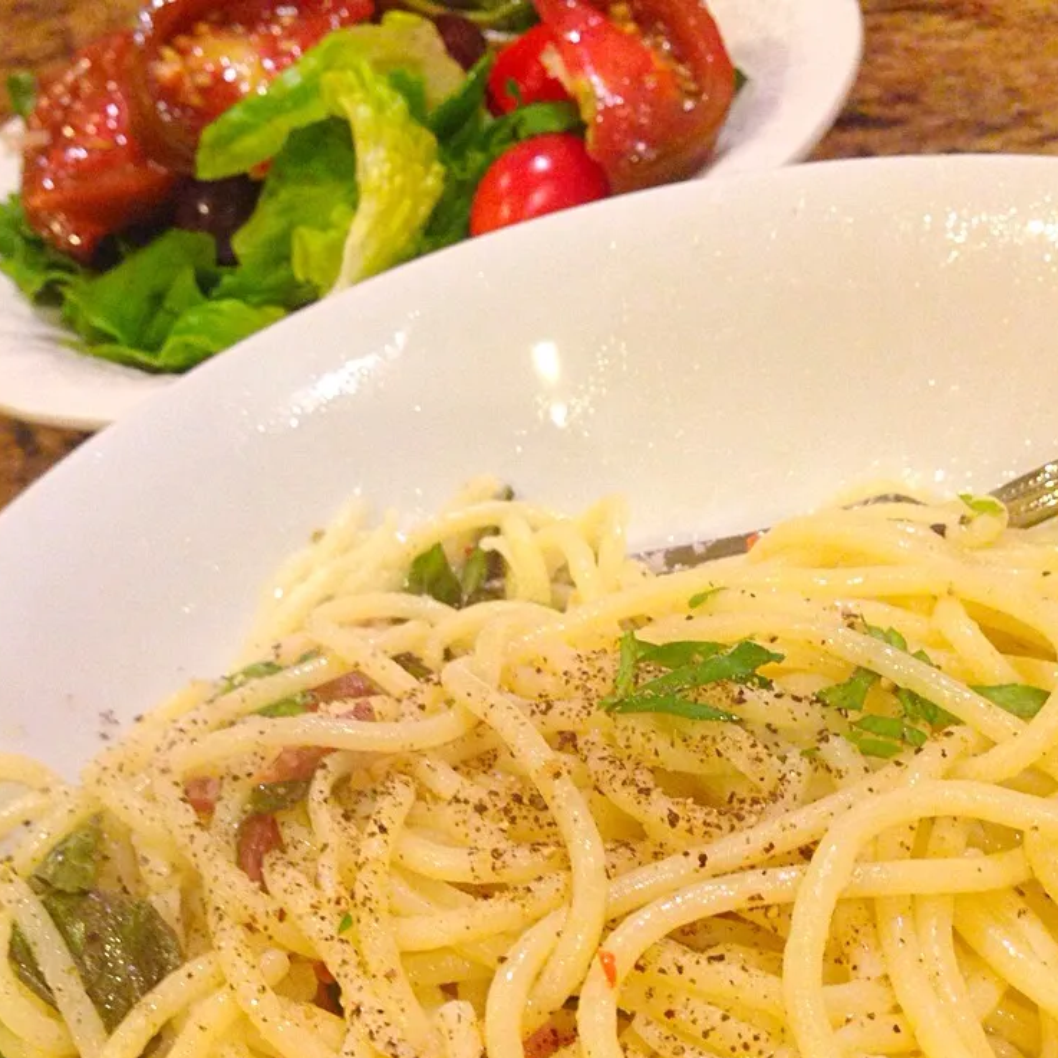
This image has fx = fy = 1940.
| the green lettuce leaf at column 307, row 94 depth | 38.6 centimeters |
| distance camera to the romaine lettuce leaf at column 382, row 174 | 37.7 centimeters |
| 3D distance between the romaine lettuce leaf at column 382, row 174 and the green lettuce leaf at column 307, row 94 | 2.5 centimeters |
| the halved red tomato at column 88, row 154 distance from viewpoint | 40.2 centimeters |
